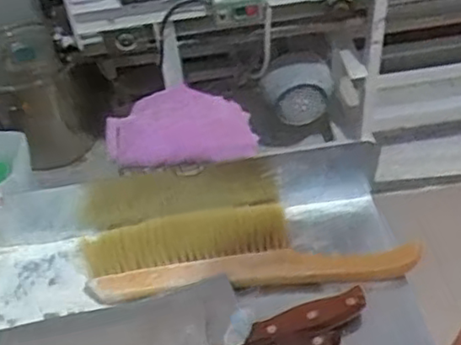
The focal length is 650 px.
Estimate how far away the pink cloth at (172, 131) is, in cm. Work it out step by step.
Edge pixels: (104, 131), (249, 119)
Actual span across the view ≈ 15.2 cm
Span in the image = √((249 − 104)² + (131 − 119)²) = 145 px
Depth = focal length × actual span / span in the image = 650 × 15.2 / 145 = 68.1 cm
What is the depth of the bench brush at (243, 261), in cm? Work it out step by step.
Edge pixels: (88, 271), (419, 243)
Actual span across the view ≈ 35.3 cm
Span in the image = √((419 − 88)² + (271 − 243)²) = 332 px
Depth = focal length × actual span / span in the image = 650 × 35.3 / 332 = 69.1 cm
